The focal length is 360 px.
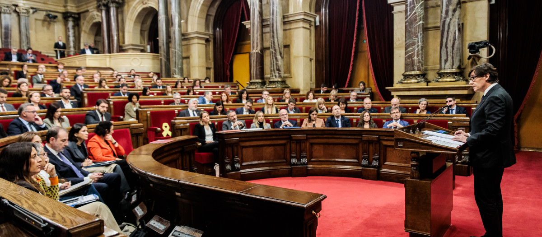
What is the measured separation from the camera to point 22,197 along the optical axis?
1.37 m

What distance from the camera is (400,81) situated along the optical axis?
286 inches

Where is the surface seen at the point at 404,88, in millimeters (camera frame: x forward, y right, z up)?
(7059, 2627, 585)

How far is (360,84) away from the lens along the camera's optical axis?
858 centimetres

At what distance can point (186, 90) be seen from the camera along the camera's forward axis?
9266 mm

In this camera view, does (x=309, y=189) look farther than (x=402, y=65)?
No

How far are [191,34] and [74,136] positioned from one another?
9568 millimetres

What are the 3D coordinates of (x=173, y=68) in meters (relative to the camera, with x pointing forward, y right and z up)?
(11.87, -3.23, 1.64)

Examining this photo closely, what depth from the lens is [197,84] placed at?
9.41 m

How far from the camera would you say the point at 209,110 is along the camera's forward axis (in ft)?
21.2

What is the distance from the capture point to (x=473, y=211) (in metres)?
3.24

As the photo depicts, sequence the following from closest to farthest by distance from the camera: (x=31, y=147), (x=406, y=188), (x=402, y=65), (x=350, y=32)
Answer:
1. (x=31, y=147)
2. (x=406, y=188)
3. (x=402, y=65)
4. (x=350, y=32)

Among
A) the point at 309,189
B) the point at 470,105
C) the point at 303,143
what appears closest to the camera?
the point at 309,189

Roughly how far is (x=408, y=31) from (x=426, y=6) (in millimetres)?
654

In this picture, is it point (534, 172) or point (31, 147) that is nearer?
point (31, 147)

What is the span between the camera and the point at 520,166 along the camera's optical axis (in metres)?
5.10

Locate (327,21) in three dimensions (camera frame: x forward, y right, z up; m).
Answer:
(9.94, 1.55, 2.67)

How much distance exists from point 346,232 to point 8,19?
59.8ft

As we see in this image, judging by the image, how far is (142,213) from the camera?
240 cm

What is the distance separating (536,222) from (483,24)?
15.3 feet

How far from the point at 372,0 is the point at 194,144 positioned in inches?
270

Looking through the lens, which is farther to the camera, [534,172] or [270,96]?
[270,96]

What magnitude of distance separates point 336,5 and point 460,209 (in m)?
7.52
